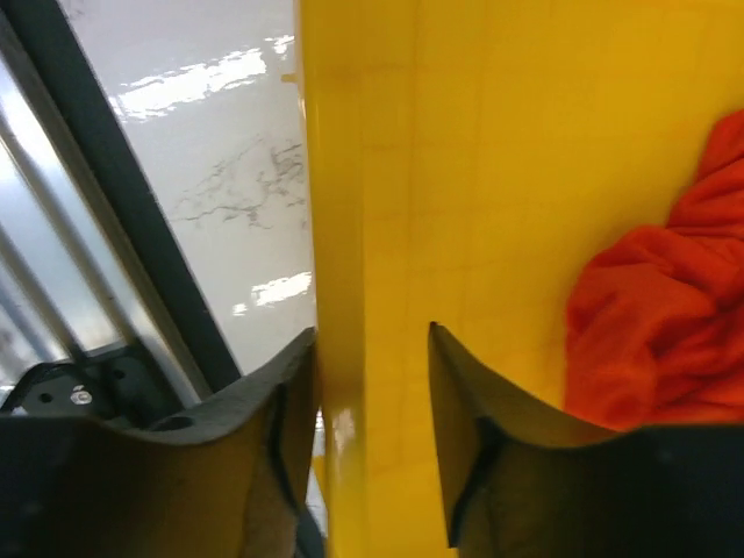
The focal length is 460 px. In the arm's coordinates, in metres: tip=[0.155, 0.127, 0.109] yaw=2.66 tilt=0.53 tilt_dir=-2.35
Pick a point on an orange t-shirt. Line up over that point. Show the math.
Orange t-shirt: at (663, 315)
Spot straight below the gripper: (341, 246)
Error right in the picture ≈ 0.125 m
Error up in the picture ≈ -0.011 m
Picture right, in the arm's axes = (cos(yaw), sin(yaw)) = (cos(2.66), sin(2.66)) = (-0.886, 0.463)
Picture up, in the arm's axes = (-sin(yaw), cos(yaw)) = (-0.463, -0.886)
Move = error right × picture right + error up × picture up = 0.125 × (-0.886, 0.463) + (-0.011) × (-0.463, -0.886) = (-0.106, 0.068) m
New position = tip + move = (0.155, 0.127) + (-0.106, 0.068) = (0.049, 0.195) m
Distance to move = √((-0.106)² + 0.068²) = 0.126 m
Already lined up (within 0.02 m)? 0.126 ≥ 0.02, so no
